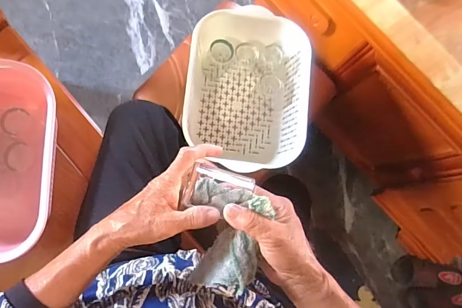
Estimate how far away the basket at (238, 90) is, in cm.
64.3
